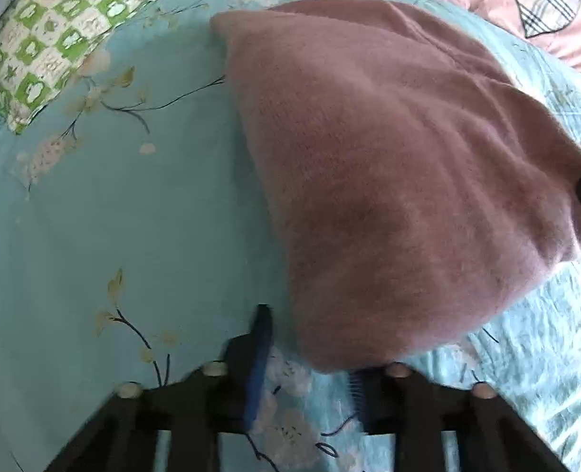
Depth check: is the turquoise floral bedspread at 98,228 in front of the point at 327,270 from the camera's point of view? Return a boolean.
False

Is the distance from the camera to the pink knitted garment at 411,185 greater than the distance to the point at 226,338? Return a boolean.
False

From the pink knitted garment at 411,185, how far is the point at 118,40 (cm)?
33.0

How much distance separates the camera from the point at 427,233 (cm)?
9.9

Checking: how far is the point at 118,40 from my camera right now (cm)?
22.7

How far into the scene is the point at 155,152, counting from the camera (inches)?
6.8

